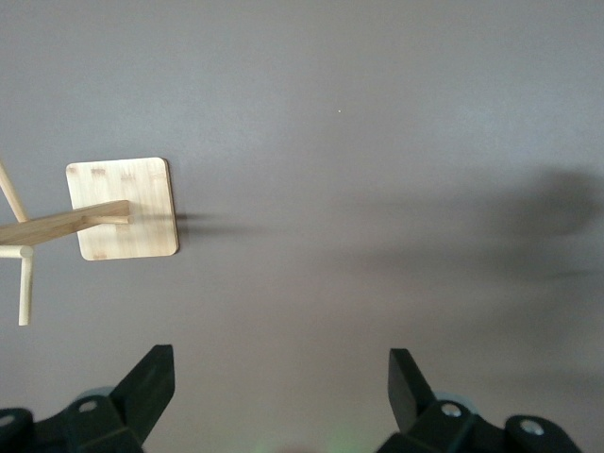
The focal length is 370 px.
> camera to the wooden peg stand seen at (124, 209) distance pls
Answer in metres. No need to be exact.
0.58
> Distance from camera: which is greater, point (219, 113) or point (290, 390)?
point (290, 390)
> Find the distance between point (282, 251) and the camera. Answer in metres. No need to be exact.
0.62
